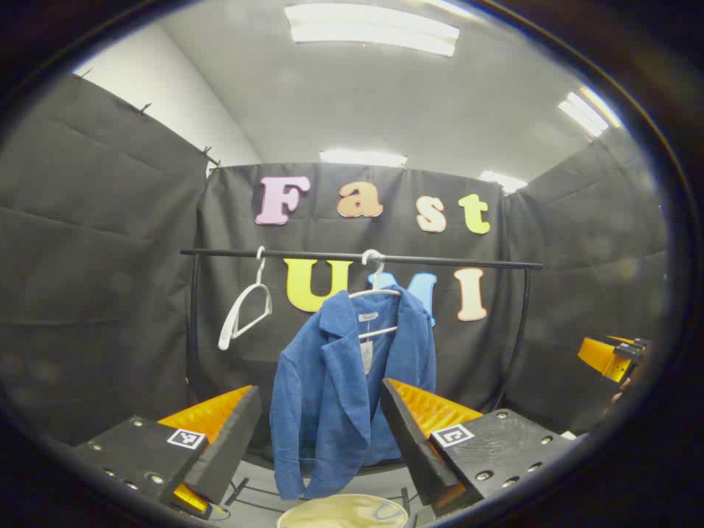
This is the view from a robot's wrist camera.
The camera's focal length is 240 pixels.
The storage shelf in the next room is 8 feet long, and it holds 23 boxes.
Please verify whether the lens is less than 200cm from point (501, 295). Write 1 for yes and 0 for no. Answer: 1
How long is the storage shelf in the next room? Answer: 8 feet
For this image, determine the depth of the jacket near (341, 377). Answer: About 37.9cm
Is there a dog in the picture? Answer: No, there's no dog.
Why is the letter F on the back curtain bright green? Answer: It isn't green; the F is pink.
depth from camera for point (254, 237) Answer: About 113.8cm
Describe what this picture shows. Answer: A fisheye view shows a blue jacket and an empty white hanger on a black clothes rack, with colorful letters on a dark curtain behind and black and orange gripper fingers in front.
